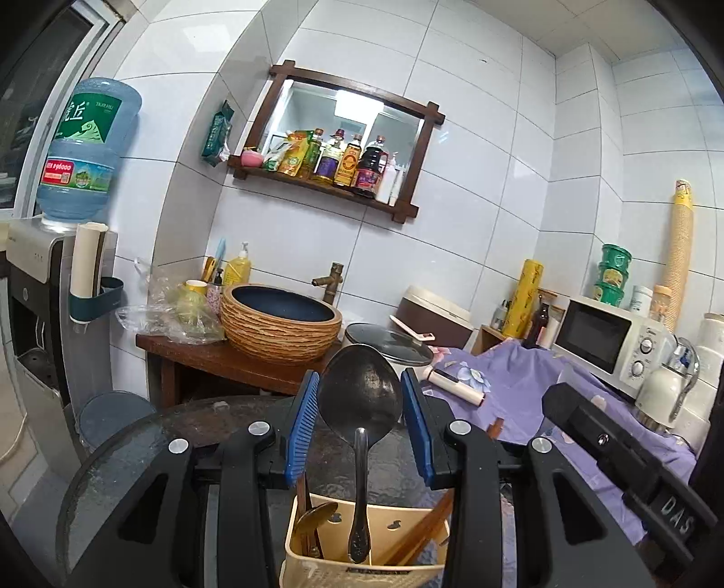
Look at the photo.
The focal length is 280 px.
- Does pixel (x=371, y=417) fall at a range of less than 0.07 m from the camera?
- No
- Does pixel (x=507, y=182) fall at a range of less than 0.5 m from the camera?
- No
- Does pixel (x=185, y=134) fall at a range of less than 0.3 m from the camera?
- No
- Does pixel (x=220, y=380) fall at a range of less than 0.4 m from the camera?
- No
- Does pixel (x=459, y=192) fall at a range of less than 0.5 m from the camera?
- No
